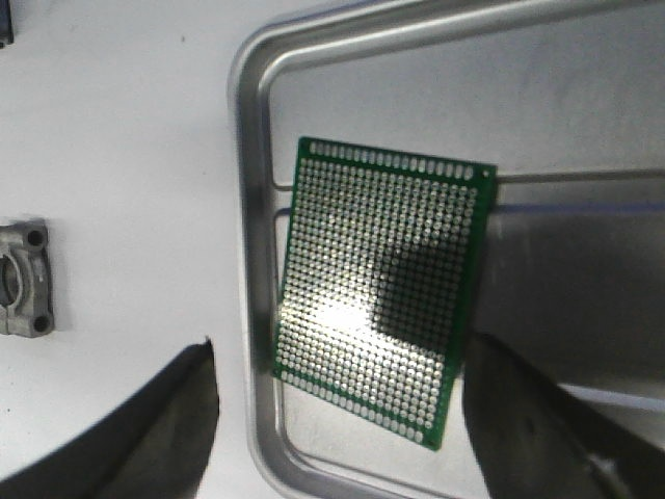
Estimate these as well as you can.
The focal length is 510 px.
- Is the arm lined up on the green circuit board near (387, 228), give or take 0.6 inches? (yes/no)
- no
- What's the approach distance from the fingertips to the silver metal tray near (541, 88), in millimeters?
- 27 millimeters
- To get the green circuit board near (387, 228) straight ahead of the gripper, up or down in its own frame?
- up
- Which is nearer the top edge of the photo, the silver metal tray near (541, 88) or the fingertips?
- the silver metal tray near (541, 88)
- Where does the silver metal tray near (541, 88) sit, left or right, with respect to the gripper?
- right
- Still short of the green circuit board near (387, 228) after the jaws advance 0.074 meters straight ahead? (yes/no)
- no
